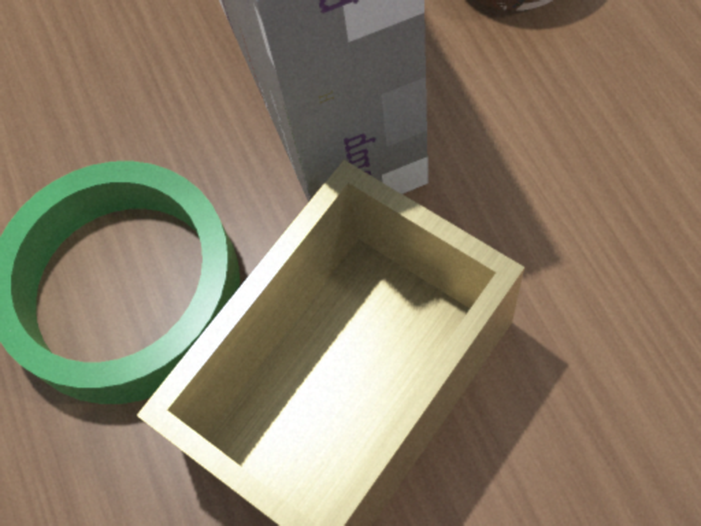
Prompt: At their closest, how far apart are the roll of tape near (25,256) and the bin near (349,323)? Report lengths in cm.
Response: 1.4 centimeters

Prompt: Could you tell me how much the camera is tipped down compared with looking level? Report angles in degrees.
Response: 66 deg

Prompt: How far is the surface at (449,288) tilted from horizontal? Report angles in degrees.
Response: 89 deg

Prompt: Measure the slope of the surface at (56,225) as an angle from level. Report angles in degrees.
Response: 90 deg

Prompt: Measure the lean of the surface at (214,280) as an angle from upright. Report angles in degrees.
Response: 90 deg

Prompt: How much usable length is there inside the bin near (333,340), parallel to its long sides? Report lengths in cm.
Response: 10.0 centimeters

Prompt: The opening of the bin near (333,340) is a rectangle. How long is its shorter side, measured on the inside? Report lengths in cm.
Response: 6.2 centimeters

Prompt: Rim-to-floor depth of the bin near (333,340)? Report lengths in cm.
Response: 4.8 centimeters

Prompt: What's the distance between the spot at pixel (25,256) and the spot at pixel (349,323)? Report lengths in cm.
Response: 13.4 centimeters

